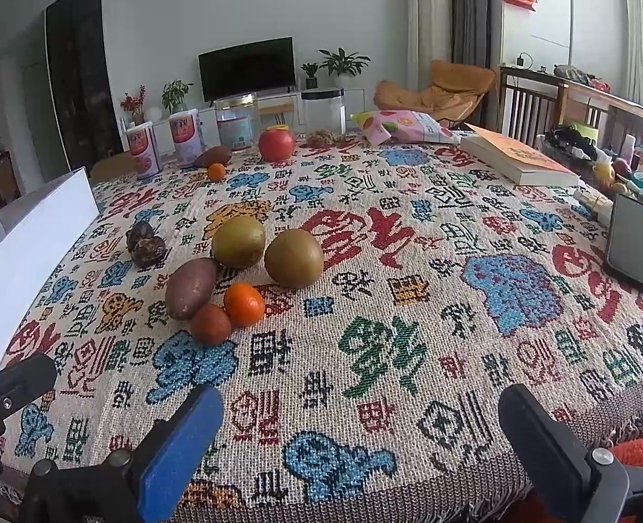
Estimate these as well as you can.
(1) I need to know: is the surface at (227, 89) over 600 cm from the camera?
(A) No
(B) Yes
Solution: (A) No
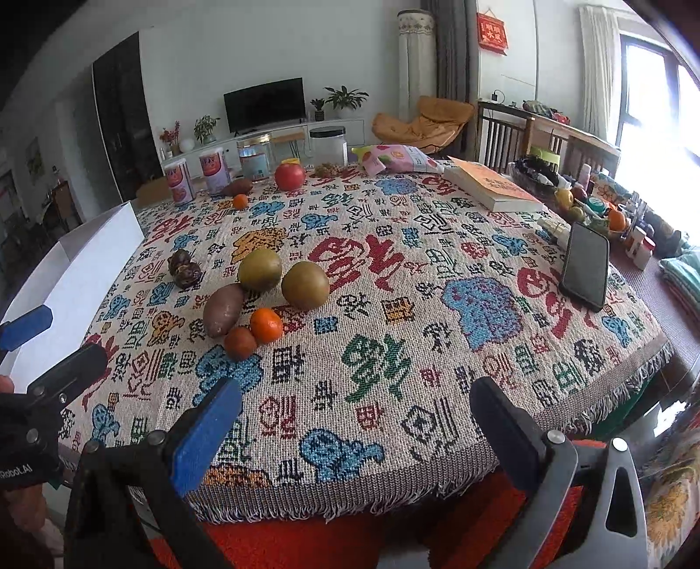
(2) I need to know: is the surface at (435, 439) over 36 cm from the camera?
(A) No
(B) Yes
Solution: (A) No
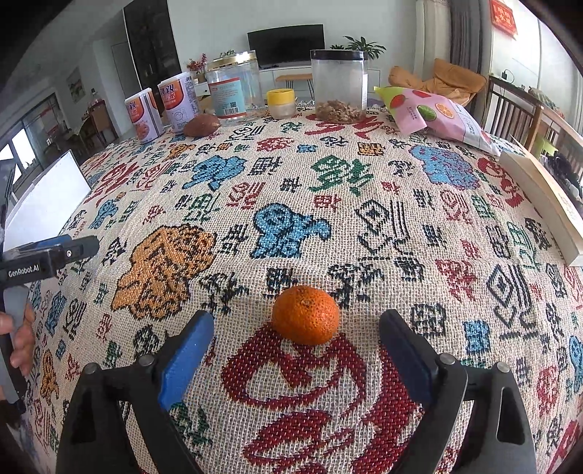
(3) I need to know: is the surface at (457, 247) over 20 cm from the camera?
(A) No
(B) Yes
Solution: (A) No
